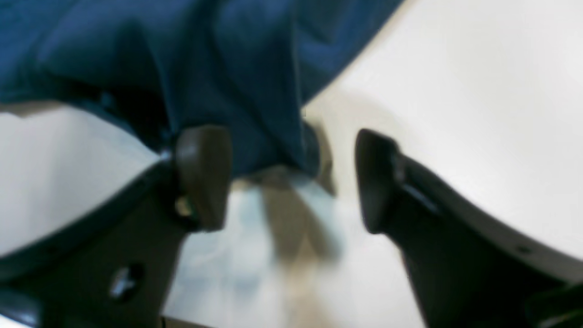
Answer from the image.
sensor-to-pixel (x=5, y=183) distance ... 6 inches
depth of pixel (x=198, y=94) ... 5 inches
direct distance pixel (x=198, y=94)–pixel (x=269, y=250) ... 4 inches
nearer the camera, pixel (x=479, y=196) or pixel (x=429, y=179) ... pixel (x=429, y=179)
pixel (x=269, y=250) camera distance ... 6 inches
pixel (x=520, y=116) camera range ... 5 inches
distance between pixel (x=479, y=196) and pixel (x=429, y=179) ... 3 inches
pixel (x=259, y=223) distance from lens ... 6 inches
